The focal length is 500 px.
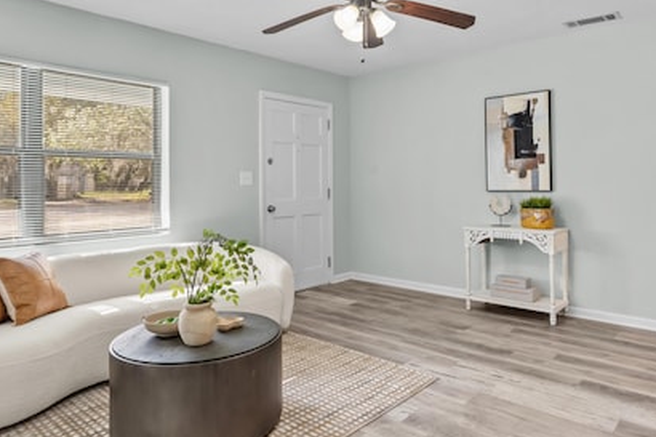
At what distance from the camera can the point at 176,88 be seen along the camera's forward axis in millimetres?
4320

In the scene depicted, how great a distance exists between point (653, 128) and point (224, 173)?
3656mm

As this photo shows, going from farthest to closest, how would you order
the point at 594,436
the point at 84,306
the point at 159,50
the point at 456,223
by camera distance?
the point at 456,223
the point at 159,50
the point at 84,306
the point at 594,436

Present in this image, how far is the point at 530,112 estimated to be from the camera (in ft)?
14.5

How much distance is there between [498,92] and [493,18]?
40.0 inches

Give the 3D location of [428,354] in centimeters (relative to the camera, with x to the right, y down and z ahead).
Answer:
(69, 92, 350)

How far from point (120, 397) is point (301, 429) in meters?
0.83

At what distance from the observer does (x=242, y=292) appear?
146 inches

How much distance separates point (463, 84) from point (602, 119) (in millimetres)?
1383

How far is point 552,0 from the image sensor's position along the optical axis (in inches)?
132

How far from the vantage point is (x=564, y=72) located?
419 cm

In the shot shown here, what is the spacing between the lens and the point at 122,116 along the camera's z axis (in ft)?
13.2

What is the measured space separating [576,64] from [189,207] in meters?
3.58

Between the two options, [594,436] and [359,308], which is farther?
[359,308]

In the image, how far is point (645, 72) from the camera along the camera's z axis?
3.74 m

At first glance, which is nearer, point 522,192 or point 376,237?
point 522,192

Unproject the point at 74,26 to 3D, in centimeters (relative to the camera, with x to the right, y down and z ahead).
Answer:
(-185, -142, 368)

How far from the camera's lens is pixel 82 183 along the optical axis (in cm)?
384

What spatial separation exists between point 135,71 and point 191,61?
0.53 metres

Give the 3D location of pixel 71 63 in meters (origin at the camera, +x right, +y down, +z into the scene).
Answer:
(-1.87, -1.14, 3.70)

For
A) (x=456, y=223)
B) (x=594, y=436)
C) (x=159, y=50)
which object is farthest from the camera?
(x=456, y=223)

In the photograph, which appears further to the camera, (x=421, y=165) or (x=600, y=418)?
(x=421, y=165)

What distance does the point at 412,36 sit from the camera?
4237mm
